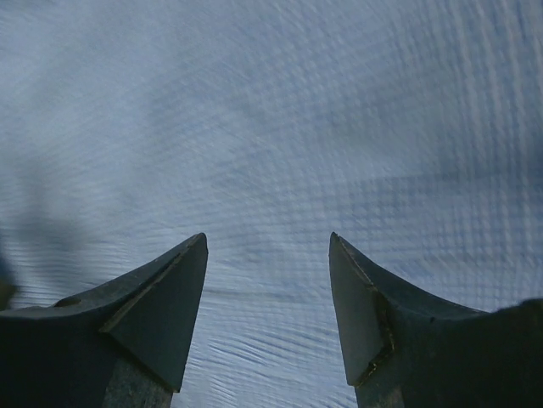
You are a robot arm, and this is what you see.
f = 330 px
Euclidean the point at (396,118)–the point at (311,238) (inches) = 3.9
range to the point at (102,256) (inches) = 14.6
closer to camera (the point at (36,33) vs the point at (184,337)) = point at (184,337)
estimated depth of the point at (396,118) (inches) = 7.5
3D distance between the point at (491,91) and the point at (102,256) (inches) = 15.1
